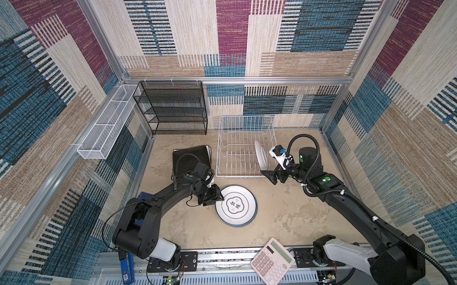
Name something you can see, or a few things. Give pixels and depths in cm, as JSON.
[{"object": "pink calculator", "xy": [274, 264], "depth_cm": 72.1}, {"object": "black mesh shelf rack", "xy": [162, 104], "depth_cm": 110.7}]
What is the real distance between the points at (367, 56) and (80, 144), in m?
1.279
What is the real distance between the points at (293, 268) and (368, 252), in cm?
33.0
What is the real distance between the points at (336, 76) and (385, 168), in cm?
52.5
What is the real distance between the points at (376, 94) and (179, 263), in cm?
111.9
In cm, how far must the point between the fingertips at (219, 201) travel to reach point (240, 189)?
12.3
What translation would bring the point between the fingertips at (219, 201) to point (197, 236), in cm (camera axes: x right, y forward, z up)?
-9.9, -5.0, -14.5
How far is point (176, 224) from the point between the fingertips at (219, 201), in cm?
22.8
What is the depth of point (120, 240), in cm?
44.1
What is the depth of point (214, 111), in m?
1.152
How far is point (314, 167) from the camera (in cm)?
57.0
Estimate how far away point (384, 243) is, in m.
0.415
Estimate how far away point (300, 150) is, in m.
0.627
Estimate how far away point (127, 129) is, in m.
0.999
